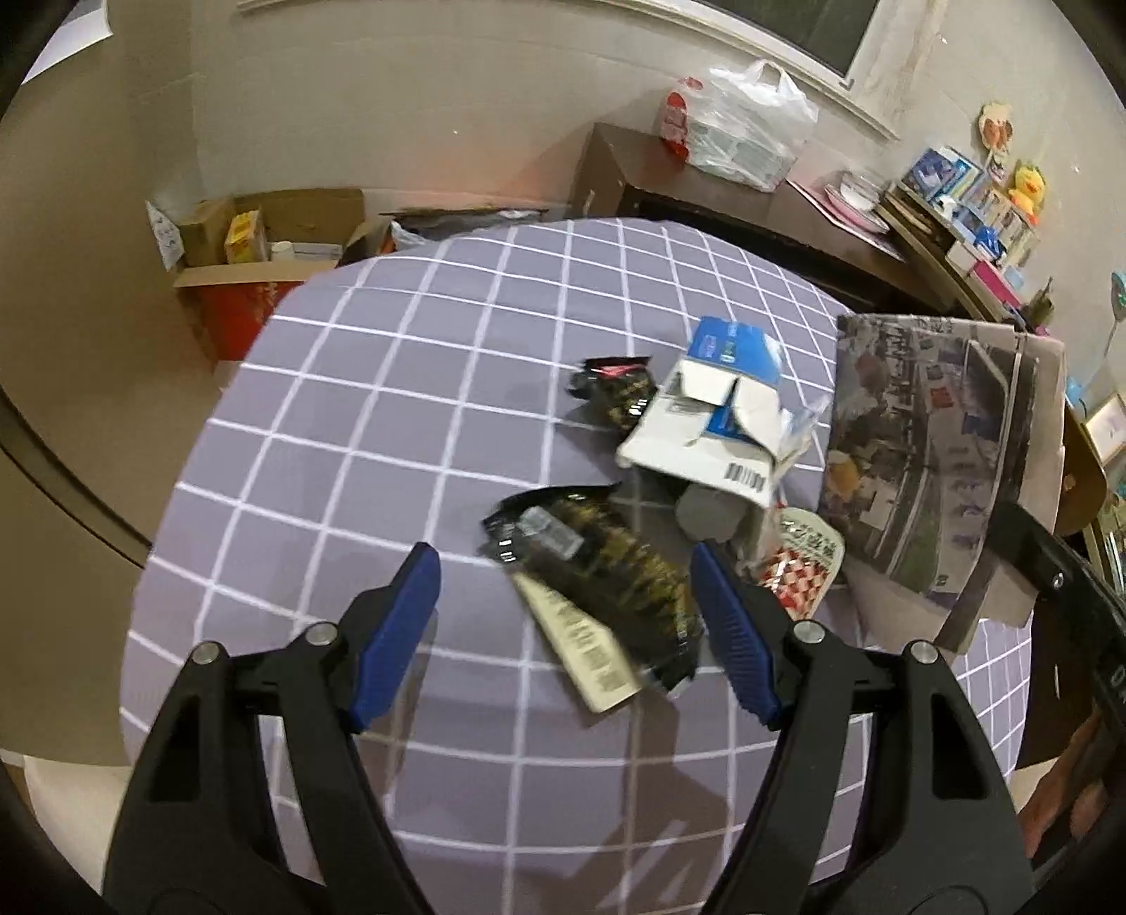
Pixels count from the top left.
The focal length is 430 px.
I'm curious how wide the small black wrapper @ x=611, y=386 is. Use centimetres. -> 3.1 cm.
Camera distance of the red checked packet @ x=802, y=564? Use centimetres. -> 14.5 cm.
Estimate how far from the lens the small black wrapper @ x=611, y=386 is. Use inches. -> 6.9 in.
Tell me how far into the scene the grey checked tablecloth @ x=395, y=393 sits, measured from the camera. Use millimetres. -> 171 mm.
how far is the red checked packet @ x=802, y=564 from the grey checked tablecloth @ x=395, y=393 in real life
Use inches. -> 7.0 in.
